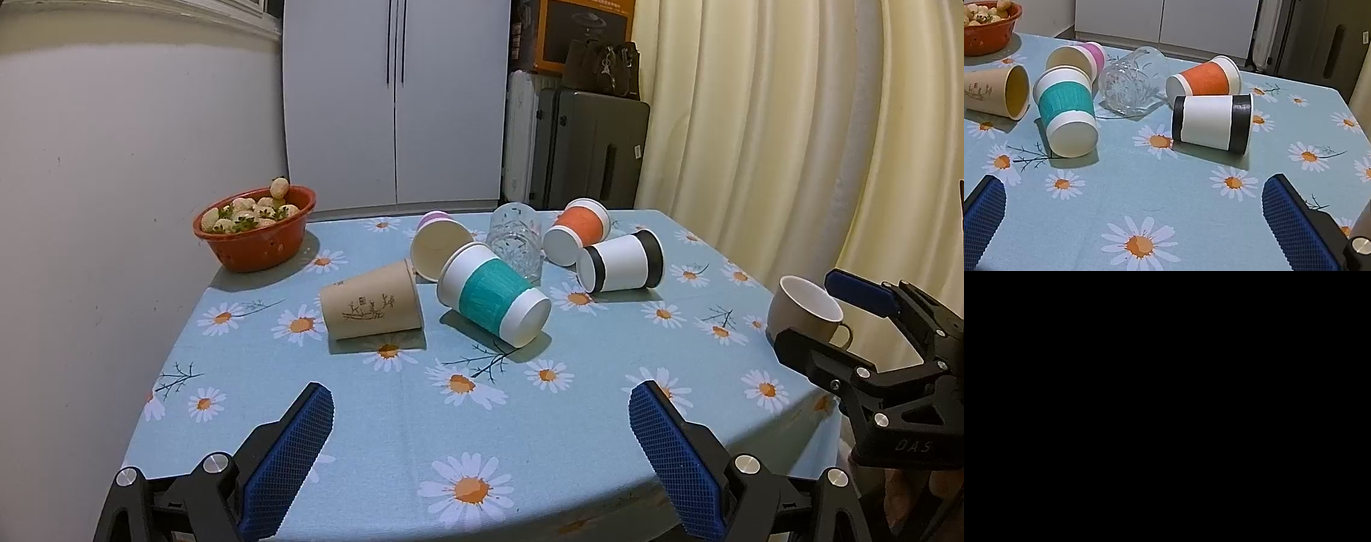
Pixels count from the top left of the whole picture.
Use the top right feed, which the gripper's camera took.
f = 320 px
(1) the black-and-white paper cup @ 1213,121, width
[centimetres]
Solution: 5.9
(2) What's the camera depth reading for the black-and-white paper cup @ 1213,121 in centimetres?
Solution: 35.0
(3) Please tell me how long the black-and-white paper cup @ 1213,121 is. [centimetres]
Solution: 9.0
